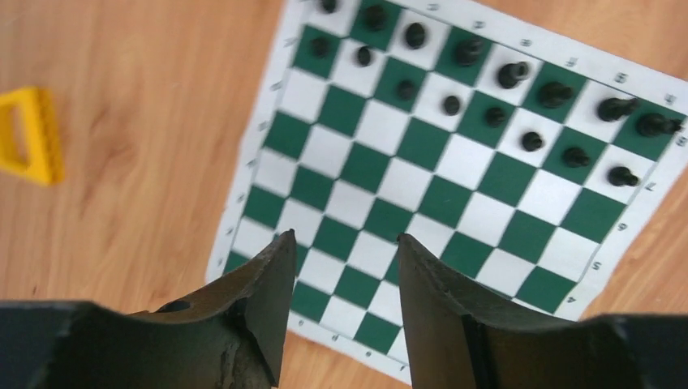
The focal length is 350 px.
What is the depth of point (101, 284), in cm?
39.5
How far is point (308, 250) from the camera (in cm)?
33.6
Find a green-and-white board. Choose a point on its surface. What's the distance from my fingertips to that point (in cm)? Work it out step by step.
Where the fingertips would meet: pixel (347, 239), depth ≈ 14.9 cm
Green-and-white board: pixel (366, 168), depth ≈ 30.7 cm
Ahead = object depth - fingertip depth = 30.7 - 14.9 = 15.8 cm
Right of the fingertips ≈ 1.5 cm
Down from the fingertips ≈ -4.3 cm
Straight-line distance = √(ahead² + right² + down²) = √(15.8² + 1.5² + (-4.3)²) = 16.4 cm
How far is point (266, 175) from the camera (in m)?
0.33
